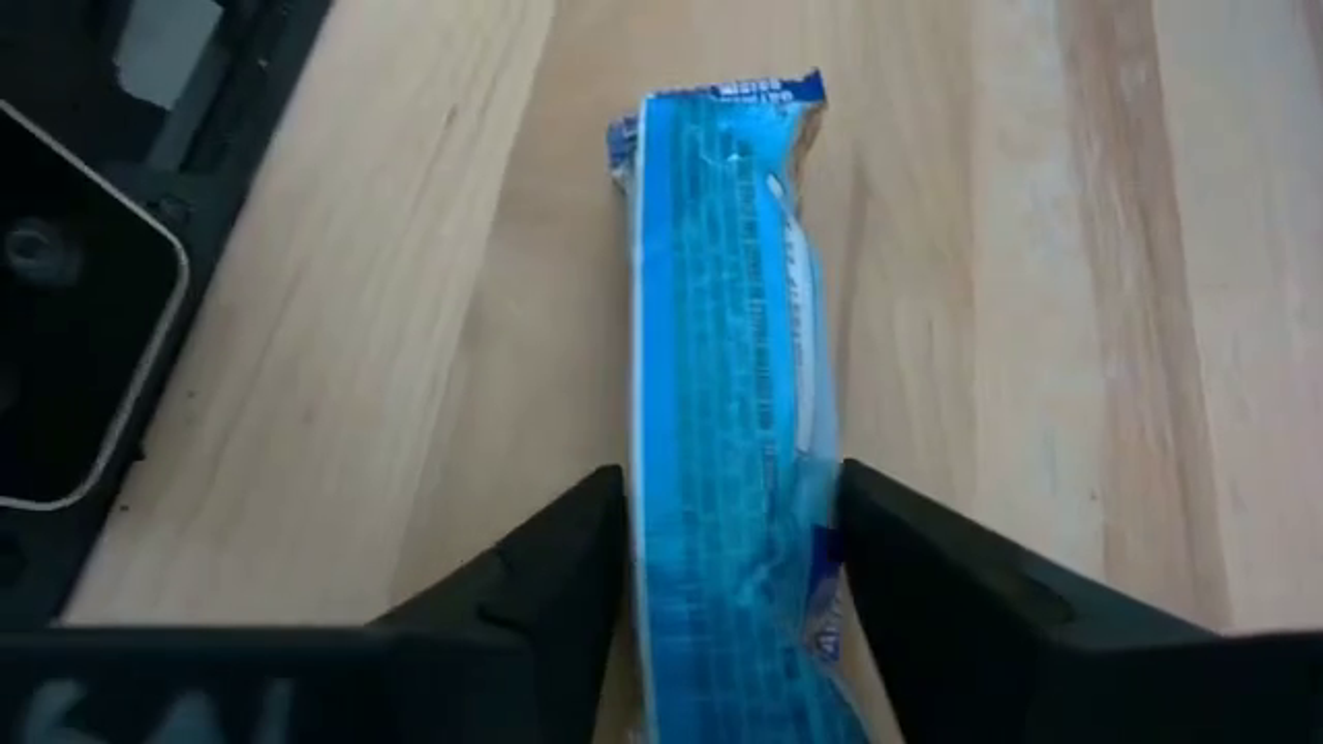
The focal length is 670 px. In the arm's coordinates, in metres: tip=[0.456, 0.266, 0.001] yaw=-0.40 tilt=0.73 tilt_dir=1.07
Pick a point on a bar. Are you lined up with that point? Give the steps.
Bar: pixel (728, 311)
Going straight down, the gripper lands at: (730, 488)
Gap right in the image ~ -0.006 m
Gap up in the image ~ 0.017 m
Image right, in the arm's axes = (cos(yaw), sin(yaw)) = (cos(-0.40), sin(-0.40)) = (0.921, -0.389)
Image up, in the arm's axes = (-sin(yaw), cos(yaw)) = (0.389, 0.921)
Move = gap right * image right + gap up * image up = -0.006 * (0.921, -0.389) + 0.017 * (0.389, 0.921) = (0.001, 0.018) m
New position = tip + move = (0.456, 0.266) + (0.001, 0.018) = (0.457, 0.284) m
Distance to move = sqrt(0.001**2 + 0.018**2) = 0.018 m
Lined up (within 0.02 m)? 0.018 < 0.02, so yes
